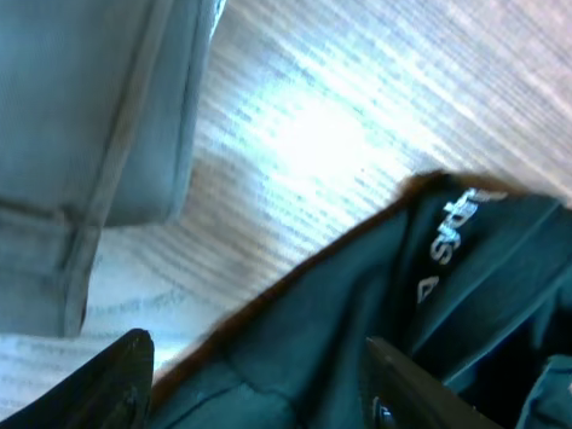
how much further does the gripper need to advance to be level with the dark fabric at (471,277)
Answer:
~32 mm.
